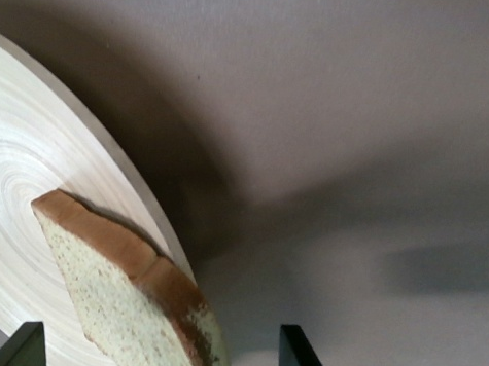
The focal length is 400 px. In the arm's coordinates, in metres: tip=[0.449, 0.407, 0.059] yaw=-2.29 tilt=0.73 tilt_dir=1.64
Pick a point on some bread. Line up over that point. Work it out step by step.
Bread: at (138, 325)
Where the gripper would land: (165, 332)
Offset right in the picture ≈ -0.021 m
Offset up in the picture ≈ -0.016 m
Picture right, in the arm's axes = (cos(yaw), sin(yaw)) = (cos(-2.29), sin(-2.29)) = (-0.659, -0.752)
Picture up, in the arm's axes = (-sin(yaw), cos(yaw)) = (0.752, -0.659)
Move = offset right * picture right + offset up * picture up = -0.021 * (-0.659, -0.752) + (-0.016) * (0.752, -0.659) = (0.002, 0.026) m
Target = tip + move = (0.449, 0.407) + (0.002, 0.026) = (0.451, 0.433) m
Distance to move = sqrt(0.002^2 + 0.026^2) = 0.026 m
Lined up before moving (within 0.02 m)? 0.026 >= 0.02, so no
